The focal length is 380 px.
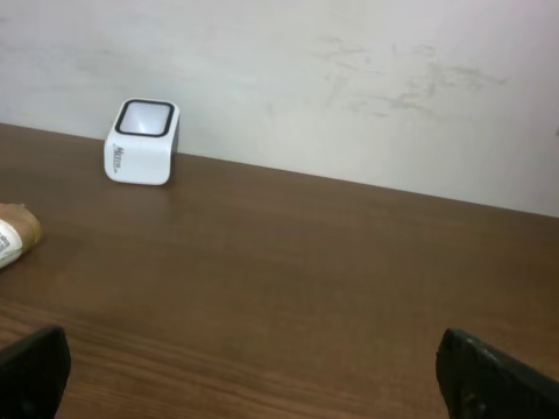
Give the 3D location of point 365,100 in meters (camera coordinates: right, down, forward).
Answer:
(0.127, -0.163, 0.574)

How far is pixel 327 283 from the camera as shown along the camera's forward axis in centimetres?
39.8

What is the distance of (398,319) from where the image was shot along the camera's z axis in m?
0.367

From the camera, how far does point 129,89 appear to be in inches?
23.51

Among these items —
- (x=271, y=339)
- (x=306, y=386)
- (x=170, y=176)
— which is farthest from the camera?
(x=170, y=176)

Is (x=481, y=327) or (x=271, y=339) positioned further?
(x=481, y=327)

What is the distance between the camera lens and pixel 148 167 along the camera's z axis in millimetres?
508

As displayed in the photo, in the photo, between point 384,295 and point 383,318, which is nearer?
point 383,318

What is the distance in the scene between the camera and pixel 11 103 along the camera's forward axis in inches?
24.69

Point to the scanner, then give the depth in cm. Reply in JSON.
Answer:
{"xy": [141, 143], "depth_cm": 49.7}

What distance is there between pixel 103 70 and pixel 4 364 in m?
0.623

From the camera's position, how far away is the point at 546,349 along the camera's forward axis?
0.363m

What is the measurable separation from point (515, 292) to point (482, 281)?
0.033 m

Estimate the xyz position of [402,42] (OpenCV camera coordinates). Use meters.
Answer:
(0.169, -0.231, 0.533)

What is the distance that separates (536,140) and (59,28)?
74.2cm

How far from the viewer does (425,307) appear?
15.27 inches

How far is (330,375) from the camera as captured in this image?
0.976 ft

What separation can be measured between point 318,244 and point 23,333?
30.8cm
